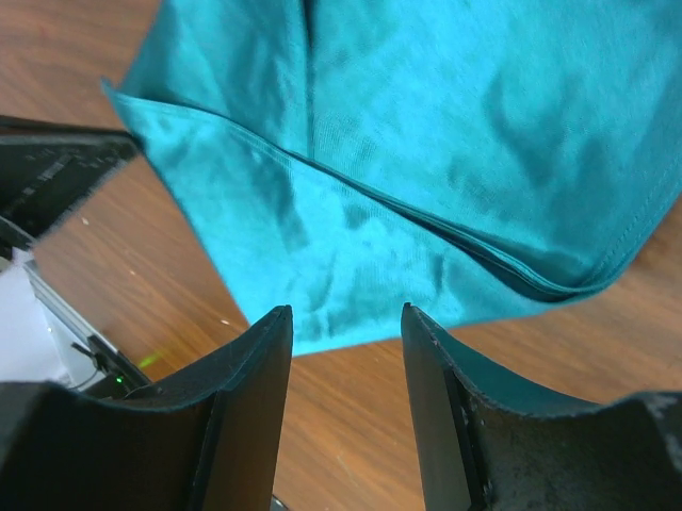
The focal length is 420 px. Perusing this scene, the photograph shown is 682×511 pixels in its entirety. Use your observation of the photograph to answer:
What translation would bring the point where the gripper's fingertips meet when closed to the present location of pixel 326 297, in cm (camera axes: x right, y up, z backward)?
(-1.3, -0.4, -11.0)

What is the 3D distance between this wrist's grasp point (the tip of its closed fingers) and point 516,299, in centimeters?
8.1

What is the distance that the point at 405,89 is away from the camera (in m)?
0.183

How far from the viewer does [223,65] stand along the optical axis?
0.236 metres

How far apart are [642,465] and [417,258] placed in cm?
17.8

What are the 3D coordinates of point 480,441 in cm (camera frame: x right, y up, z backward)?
(1.9, -2.6, -6.2)

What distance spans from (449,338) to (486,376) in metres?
0.025

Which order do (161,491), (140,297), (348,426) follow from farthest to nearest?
(140,297), (348,426), (161,491)

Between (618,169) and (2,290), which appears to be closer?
(618,169)

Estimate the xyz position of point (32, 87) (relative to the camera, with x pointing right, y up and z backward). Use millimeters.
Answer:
(-313, 172, -409)

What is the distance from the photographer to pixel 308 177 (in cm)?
23.2

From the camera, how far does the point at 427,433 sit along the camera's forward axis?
0.102 meters

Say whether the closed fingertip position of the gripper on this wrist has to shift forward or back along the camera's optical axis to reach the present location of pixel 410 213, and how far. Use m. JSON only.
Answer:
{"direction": "forward", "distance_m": 0.056}

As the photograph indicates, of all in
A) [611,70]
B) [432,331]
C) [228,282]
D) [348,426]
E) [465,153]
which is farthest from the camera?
[348,426]

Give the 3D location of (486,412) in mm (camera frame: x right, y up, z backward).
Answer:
(20, -22, -60)

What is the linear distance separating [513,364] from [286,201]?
154 millimetres

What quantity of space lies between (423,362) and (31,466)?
87 mm

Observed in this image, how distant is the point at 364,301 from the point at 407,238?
52mm

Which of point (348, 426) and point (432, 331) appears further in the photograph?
point (348, 426)

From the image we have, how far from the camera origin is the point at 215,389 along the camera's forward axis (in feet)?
0.252

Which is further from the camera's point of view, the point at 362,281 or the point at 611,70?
the point at 362,281

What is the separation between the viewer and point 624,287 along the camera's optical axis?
0.164 meters

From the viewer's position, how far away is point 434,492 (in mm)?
96

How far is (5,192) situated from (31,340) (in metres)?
0.699

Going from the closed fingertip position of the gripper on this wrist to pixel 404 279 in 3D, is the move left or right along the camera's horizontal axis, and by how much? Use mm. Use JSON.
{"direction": "right", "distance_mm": 30}

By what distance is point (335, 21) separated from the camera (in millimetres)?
189

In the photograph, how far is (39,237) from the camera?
0.804 feet
